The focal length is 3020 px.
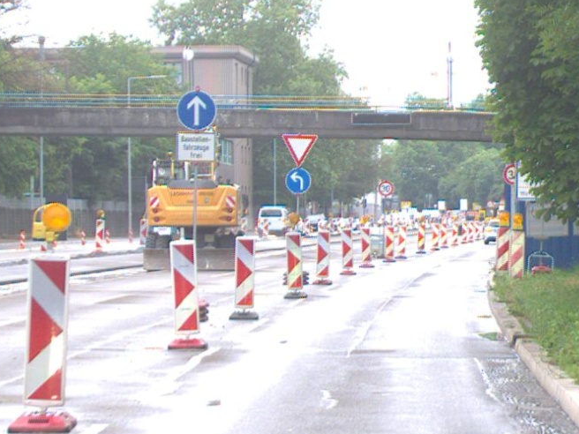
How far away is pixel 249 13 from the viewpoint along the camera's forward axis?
1801 inches

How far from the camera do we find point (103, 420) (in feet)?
71.6

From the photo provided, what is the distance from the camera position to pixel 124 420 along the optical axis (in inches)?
864

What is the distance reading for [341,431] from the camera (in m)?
21.2
